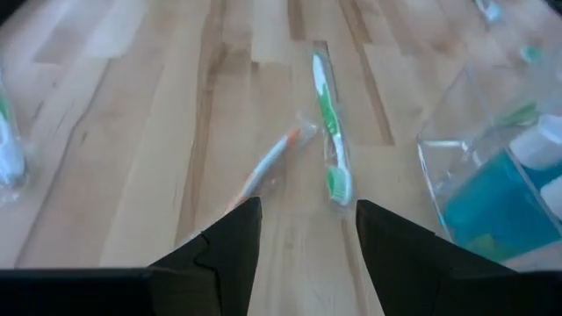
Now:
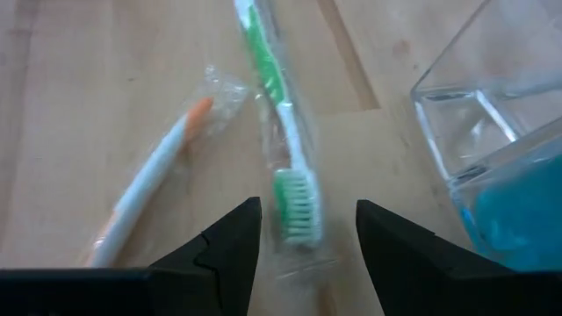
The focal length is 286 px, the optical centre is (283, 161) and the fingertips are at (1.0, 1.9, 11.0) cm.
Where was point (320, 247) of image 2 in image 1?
[347, 205]
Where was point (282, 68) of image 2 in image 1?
[338, 118]
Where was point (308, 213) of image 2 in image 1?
[344, 188]
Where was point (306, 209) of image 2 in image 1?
[342, 186]
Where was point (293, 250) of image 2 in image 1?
[333, 203]
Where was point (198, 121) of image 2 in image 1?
[292, 140]
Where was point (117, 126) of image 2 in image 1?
[253, 138]
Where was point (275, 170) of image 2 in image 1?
[328, 166]
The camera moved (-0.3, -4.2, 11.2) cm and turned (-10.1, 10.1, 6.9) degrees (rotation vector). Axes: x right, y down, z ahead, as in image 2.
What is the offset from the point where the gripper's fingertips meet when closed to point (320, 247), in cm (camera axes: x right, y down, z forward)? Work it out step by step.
Same point in image 1: (347, 205)
Lens distortion: small
Corrected for the turn = (347, 205) rotated by (10.1, -10.1, -6.9) degrees = (297, 149)
Parallax in y = 149 - 247 = -98 px
Pixels from centre = 149 - 161 = -12 px
Depth = (focal length * move down - pixels from centre * move ahead) / parallax = (286 * (-4.2) - (-12) * 11.2) / (-98) = (-1201.2 - (-134.4)) / (-98) = -1066.8 / (-98) = 10.9 cm
Right of the camera = (x - centre x) * depth / focal length = (320 - 283) * 10.9 / 286 = 1.4 cm
Down from the camera = (y - centre y) * depth / focal length = (247 - 161) * 10.9 / 286 = 3.3 cm
From the fingertips = (right, down, depth) - fingertips = (1.4, 3.3, 10.9) - (1.0, 1.9, 11.0) = (0.4, 1.4, -0.1) cm
Between the fingers? maybe
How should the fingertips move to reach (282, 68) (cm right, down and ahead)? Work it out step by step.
Same point in image 1: (338, 118)
Lens distortion: small
Corrected for the turn = (338, 118) rotated by (10.1, -10.1, -6.9) degrees = (279, 62)
Parallax in y = 62 - 68 = -6 px, too small to triangulate
Depth by eye: about 15.1 cm
Right of the camera = (x - centre x) * depth / focal length = (282 - 283) * 15.1 / 286 = -0.1 cm
Down from the camera = (y - centre y) * depth / focal length = (68 - 161) * 15.1 / 286 = -4.9 cm
From the fingertips = (right, down, depth) - fingertips = (-0.1, -4.9, 15.1) - (1.0, 1.9, 11.0) = (-1.1, -6.8, 4.1) cm
Between the fingers? no
